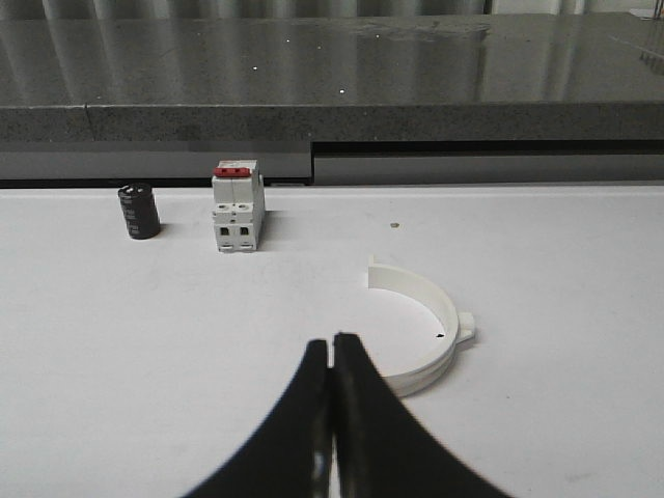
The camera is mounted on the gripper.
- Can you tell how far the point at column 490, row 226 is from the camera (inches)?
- 19.6 in.
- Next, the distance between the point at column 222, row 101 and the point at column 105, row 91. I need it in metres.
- 0.139 m.
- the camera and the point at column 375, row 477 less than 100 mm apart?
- Yes.
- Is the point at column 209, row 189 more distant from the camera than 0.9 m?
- No.
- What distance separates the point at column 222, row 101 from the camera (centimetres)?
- 52.9 cm.
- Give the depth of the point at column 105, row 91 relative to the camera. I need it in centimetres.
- 56.2 cm.
